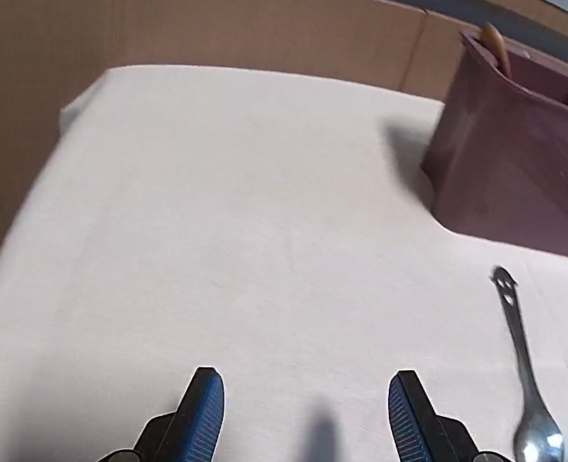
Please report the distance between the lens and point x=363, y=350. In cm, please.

18.7 cm

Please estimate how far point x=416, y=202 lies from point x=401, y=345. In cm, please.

11.4 cm

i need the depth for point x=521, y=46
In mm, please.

353 mm

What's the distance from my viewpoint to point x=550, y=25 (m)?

0.333 m

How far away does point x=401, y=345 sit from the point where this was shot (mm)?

192 mm

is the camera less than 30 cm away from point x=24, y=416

yes

